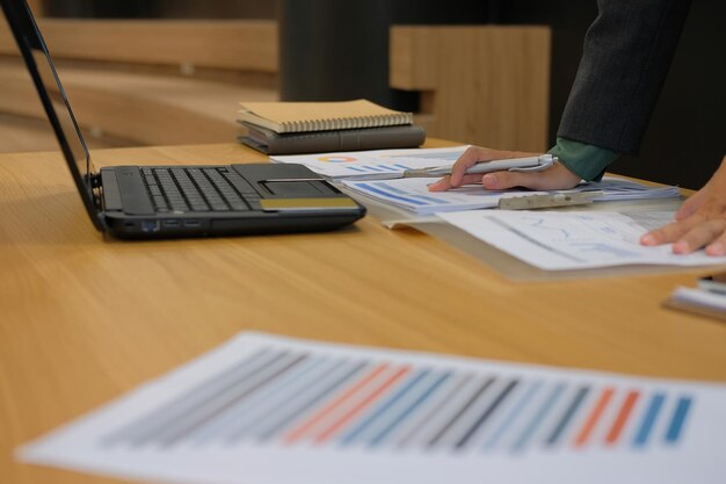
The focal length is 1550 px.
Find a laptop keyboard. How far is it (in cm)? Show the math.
Position in the image: (198, 189)
Opposite edges: (144, 181), (259, 195)
Apparent size = sqrt((259 - 144)^2 + (195 - 181)^2) = 116 px
Actual size: about 10.7 cm
Depth = focal length * actual size / apparent size = 1550 * 10.7 / 116 = 143.0 cm
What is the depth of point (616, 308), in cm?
117.5
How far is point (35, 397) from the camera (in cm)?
103.0
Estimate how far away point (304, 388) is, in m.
1.02
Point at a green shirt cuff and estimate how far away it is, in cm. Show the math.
Position in the image: (583, 158)
Opposite edges: (552, 147), (607, 166)
Apparent size = sqrt((607 - 552)^2 + (166 - 147)^2) = 58 px
Actual size: about 5.9 cm
Depth = focal length * actual size / apparent size = 1550 * 5.9 / 58 = 157.7 cm
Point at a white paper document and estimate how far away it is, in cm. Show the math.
Position in the image: (489, 199)
Opposite edges: (348, 187), (677, 192)
Apparent size = sqrt((677 - 348)^2 + (192 - 187)^2) = 329 px
Actual size: about 32.2 cm
Depth = focal length * actual size / apparent size = 1550 * 32.2 / 329 = 151.7 cm
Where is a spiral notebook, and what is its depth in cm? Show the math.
Position in the image: (321, 115)
Opposite edges: (238, 115), (412, 115)
Apparent size = 412 - 238 = 174 px
Actual size: about 21.8 cm
Depth = focal length * actual size / apparent size = 1550 * 21.8 / 174 = 194.2 cm
